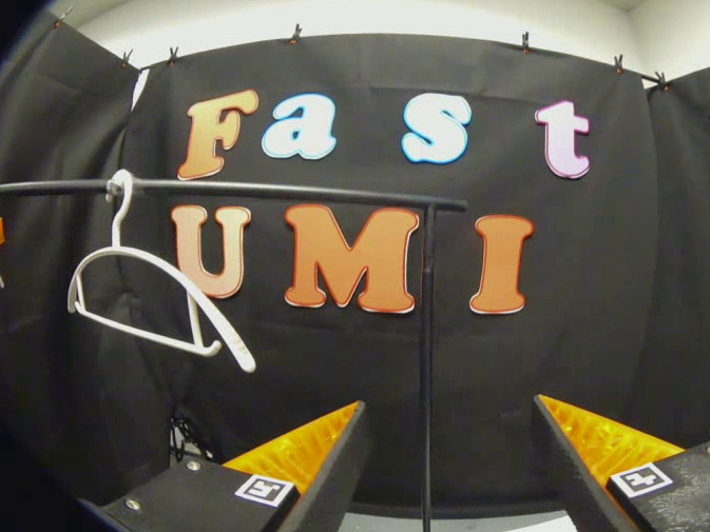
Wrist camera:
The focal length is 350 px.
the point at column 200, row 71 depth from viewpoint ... 108.1 centimeters
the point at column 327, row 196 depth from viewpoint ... 42.6 centimeters
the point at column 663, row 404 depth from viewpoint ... 67.3 centimeters
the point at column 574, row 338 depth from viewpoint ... 85.7 centimeters
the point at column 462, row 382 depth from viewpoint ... 93.0 centimeters
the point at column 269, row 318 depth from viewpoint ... 102.6 centimeters
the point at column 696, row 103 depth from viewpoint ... 55.2 centimeters
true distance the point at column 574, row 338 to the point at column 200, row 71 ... 182.1 centimeters
